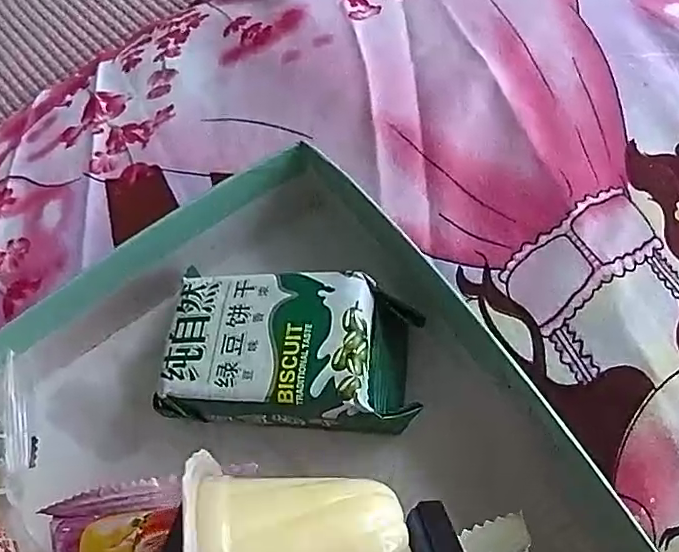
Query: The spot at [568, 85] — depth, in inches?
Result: 9.0 in.
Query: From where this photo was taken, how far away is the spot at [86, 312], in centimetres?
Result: The depth is 19.6 cm.
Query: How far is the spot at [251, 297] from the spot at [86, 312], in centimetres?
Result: I get 6.5 cm.
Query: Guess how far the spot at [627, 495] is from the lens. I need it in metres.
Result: Roughly 0.144 m.
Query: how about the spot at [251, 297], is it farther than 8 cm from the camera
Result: yes
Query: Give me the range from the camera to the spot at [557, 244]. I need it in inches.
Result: 7.4 in or so.
